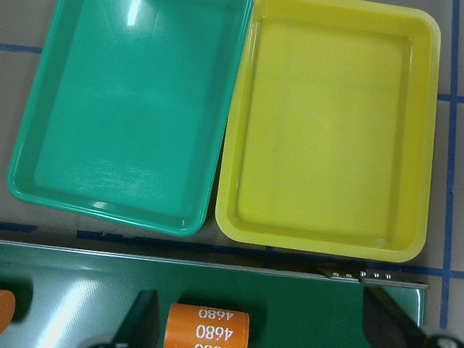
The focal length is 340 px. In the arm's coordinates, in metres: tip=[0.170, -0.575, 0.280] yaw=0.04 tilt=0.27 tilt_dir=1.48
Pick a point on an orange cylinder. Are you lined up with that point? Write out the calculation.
Orange cylinder: at (193, 326)
Going straight down, the gripper lands at: (237, 253)
Gap right in the image ≈ -0.048 m
Gap up in the image ≈ -0.063 m
Image right, in the arm's axes = (cos(yaw), sin(yaw)) = (cos(0.04), sin(0.04)) = (0.999, 0.040)
Image up, in the arm's axes = (-sin(yaw), cos(yaw)) = (-0.040, 0.999)
Move = gap right × image right + gap up × image up = -0.048 × (0.999, 0.040) + (-0.063) × (-0.040, 0.999) = (-0.045, -0.065) m
New position = tip + move = (0.170, -0.575) + (-0.045, -0.065) = (0.125, -0.640) m
Distance to move = √((-0.045)² + (-0.065)²) = 0.079 m
Lined up (within 0.02 m)? 0.079 ≥ 0.02, so no
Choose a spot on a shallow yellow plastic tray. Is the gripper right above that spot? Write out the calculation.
Shallow yellow plastic tray: at (326, 170)
Going straight down, the gripper lands at: (237, 253)
Gap right in the image ≈ 0.120 m
Gap up in the image ≈ 0.104 m
Image right, in the arm's axes = (cos(yaw), sin(yaw)) = (cos(0.04), sin(0.04)) = (0.999, 0.040)
Image up, in the arm's axes = (-sin(yaw), cos(yaw)) = (-0.040, 0.999)
Move = gap right × image right + gap up × image up = 0.120 × (0.999, 0.040) + 0.104 × (-0.040, 0.999) = (0.116, 0.109) m
New position = tip + move = (0.170, -0.575) + (0.116, 0.109) = (0.286, -0.466) m
Distance to move = √(0.116² + 0.109²) = 0.159 m
Lined up (within 0.02 m)? 0.159 ≥ 0.02, so no
